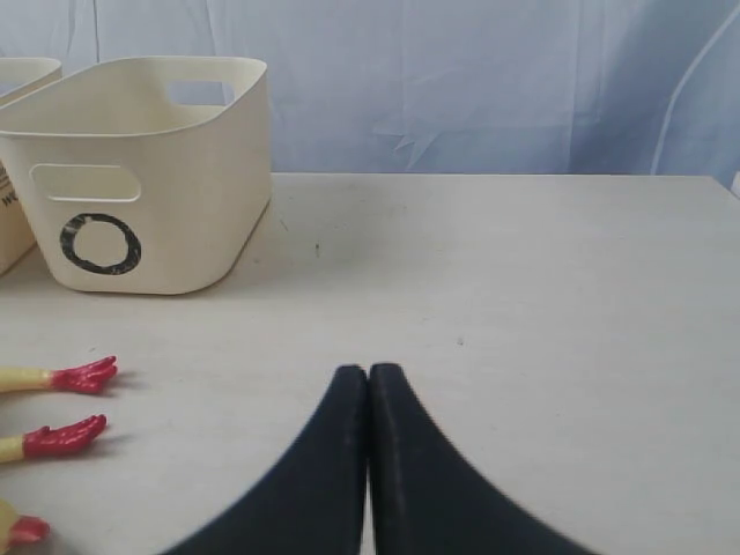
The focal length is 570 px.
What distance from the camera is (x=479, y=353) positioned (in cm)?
41.7

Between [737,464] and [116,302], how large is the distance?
1.482 feet

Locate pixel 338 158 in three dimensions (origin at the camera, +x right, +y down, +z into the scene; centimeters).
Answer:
(-4.4, -13.8, 83.4)

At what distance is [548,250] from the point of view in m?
0.540

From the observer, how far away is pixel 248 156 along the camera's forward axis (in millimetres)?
516

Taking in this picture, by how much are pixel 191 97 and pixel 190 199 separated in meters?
0.320

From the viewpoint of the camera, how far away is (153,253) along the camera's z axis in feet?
1.465

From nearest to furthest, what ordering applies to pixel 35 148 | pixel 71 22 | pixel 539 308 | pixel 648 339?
pixel 35 148
pixel 648 339
pixel 539 308
pixel 71 22

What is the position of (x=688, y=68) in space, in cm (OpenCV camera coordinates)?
(40.3, -23.2, 72.3)

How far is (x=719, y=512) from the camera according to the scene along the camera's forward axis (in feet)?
1.004

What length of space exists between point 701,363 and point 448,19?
50.3cm

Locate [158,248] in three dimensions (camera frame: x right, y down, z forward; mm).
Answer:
(-162, -4, 443)

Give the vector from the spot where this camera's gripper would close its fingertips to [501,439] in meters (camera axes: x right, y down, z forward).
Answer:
(0.082, 0.082, 0.229)

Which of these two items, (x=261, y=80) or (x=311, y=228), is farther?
(x=311, y=228)

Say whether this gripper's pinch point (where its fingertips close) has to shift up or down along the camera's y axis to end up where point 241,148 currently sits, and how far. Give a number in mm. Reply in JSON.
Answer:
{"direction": "up", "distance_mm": 122}

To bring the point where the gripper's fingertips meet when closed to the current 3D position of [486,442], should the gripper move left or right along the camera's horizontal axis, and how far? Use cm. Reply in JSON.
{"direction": "right", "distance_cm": 7.2}

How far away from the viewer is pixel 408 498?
70 millimetres

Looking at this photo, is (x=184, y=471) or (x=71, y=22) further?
(x=71, y=22)

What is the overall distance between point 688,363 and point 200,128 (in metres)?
0.385

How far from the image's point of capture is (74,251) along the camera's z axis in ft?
1.480

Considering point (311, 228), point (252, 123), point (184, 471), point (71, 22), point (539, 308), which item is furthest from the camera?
point (71, 22)

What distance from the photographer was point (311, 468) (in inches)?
3.06

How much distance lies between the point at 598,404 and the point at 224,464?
23.8 cm

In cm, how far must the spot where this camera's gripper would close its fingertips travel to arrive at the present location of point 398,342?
30.9

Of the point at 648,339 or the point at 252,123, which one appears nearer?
the point at 648,339

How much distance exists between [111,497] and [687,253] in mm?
504

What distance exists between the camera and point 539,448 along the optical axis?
1.127 feet
